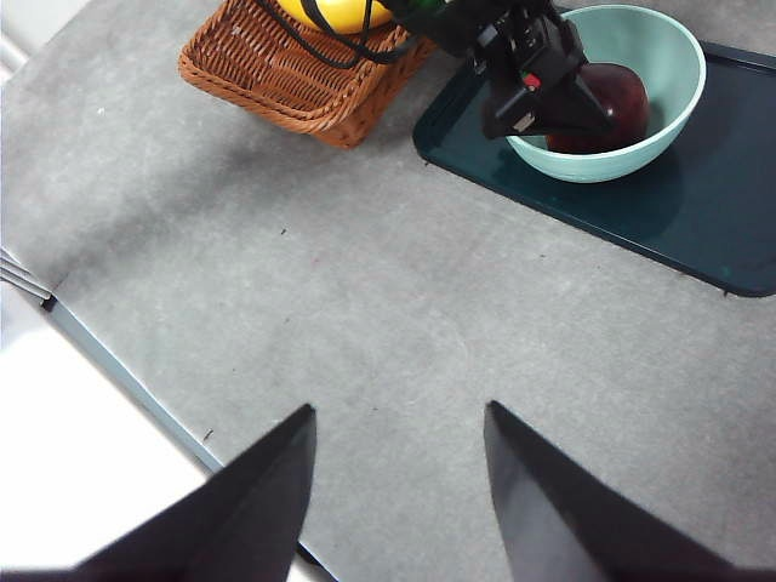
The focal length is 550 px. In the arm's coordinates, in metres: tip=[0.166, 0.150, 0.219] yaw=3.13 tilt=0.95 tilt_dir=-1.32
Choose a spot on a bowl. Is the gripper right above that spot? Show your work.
Bowl: pixel (679, 50)
Spot straight below the gripper: (526, 530)
Offset right in the picture: about 0.126 m
Offset up in the picture: about 0.251 m
Picture right, in the arm's axes = (cos(yaw), sin(yaw)) = (cos(3.13), sin(3.13)) = (-1.000, 0.012)
Picture up, in the arm's axes = (-sin(yaw), cos(yaw)) = (-0.012, -1.000)
Move = offset right * picture right + offset up * picture up = 0.126 * (-1.000, 0.012) + 0.251 * (-0.012, -1.000) = (-0.129, -0.249) m
New position = tip + move = (0.166, 0.150) + (-0.129, -0.249) = (0.037, -0.099) m
Length of the move = sqrt((-0.129)^2 + (-0.249)^2) = 0.280 m
Lined up (within 0.02 m)? 0.280 >= 0.02, so no
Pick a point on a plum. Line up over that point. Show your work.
Plum: pixel (612, 102)
Spot straight below the gripper: (526, 530)
Offset right in the picture: about 0.082 m
Offset up in the picture: about 0.218 m
Picture right, in the arm's axes = (cos(yaw), sin(yaw)) = (cos(3.13), sin(3.13)) = (-1.000, 0.012)
Picture up, in the arm's axes = (-sin(yaw), cos(yaw)) = (-0.012, -1.000)
Move = offset right * picture right + offset up * picture up = 0.082 * (-1.000, 0.012) + 0.218 * (-0.012, -1.000) = (-0.085, -0.217) m
New position = tip + move = (0.166, 0.150) + (-0.085, -0.217) = (0.081, -0.067) m
Length of the move = sqrt((-0.085)^2 + (-0.217)^2) = 0.233 m
Lined up already (within 0.02 m)? 0.233 >= 0.02, so no
